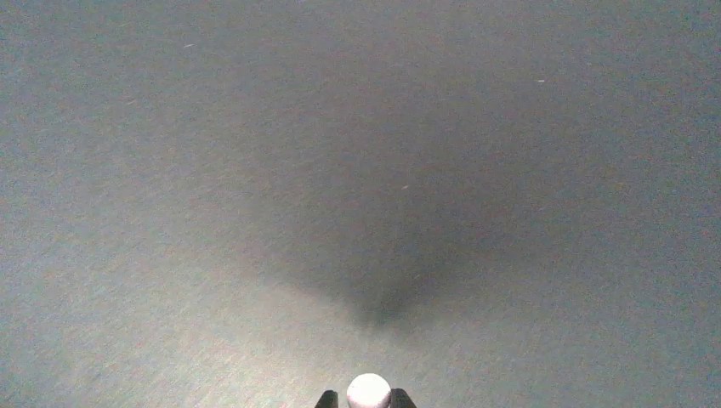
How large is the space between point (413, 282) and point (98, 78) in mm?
142

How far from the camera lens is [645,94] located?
0.466 feet

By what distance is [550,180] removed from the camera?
0.461 feet

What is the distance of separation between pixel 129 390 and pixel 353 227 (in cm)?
10.3

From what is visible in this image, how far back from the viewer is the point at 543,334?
14.0 cm

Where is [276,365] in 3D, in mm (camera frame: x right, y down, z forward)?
(-30, 60, 137)

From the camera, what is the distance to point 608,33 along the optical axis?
0.466 feet

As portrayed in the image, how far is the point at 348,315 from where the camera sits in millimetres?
138

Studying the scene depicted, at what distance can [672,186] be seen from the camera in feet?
0.465

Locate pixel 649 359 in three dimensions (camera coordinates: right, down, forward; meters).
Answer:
(0.113, 0.060, 0.141)

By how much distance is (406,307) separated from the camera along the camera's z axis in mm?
139

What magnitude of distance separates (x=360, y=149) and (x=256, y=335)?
0.080m

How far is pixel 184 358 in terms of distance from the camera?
5.37 inches

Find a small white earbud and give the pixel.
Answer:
(368, 391)

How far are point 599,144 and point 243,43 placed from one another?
14.2 cm
